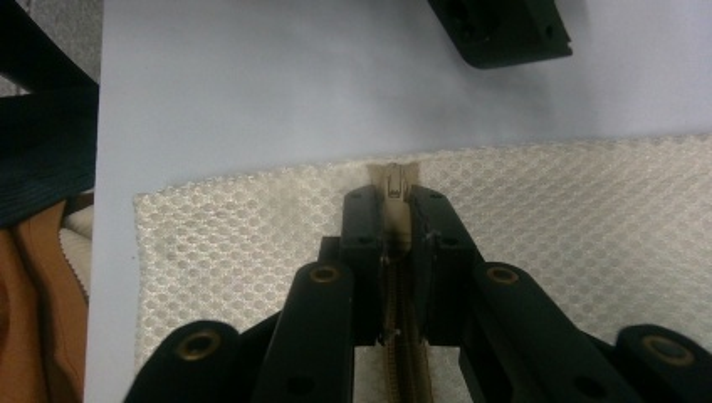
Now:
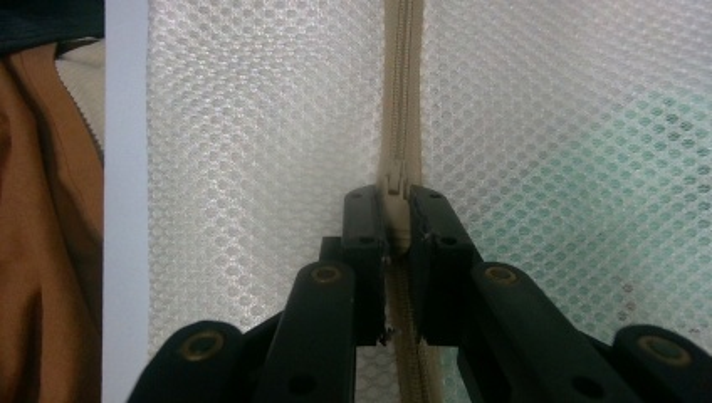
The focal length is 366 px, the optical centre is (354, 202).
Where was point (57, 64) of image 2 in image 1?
[61, 234]
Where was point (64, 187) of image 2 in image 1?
[60, 367]
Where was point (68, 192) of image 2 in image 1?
[63, 372]
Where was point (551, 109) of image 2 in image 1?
hidden
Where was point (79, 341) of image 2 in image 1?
out of view
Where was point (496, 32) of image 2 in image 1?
hidden
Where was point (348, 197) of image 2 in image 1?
on the gripper
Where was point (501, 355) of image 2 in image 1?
on the gripper
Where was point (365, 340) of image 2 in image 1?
on the gripper
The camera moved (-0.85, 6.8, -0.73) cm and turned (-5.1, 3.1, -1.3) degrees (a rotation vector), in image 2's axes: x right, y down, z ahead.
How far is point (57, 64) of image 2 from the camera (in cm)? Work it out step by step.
Match in image 1: (61, 234)
Lens distortion: small
Without the rotation = (61, 234) rotated by (5.1, -3.1, 1.3) degrees = (28, 195)
Disparity in y = 195 - 64 = 131 px
Pixels from centre = 195 - 202 = -7 px
Depth = (focal length * move down - pixels from centre * move ahead) / disparity = (366 * 6.8 - (-7) * (-0.73)) / 131 = (2488.8 - 5.11) / 131 = 2483.69 / 131 = 19.0 cm
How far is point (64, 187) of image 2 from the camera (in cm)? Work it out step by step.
Match in image 1: (60, 367)
Lens distortion: small
Without the rotation = (60, 367) rotated by (5.1, -3.1, 1.3) degrees = (34, 329)
Disparity in y = 329 - 187 = 142 px
Pixels from centre = 329 - 202 = 127 px
Depth = (focal length * move down - pixels from centre * move ahead) / disparity = (366 * 6.8 - 127 * (-0.73)) / 142 = (2488.8 - (-92.71)) / 142 = 2581.51 / 142 = 18.2 cm
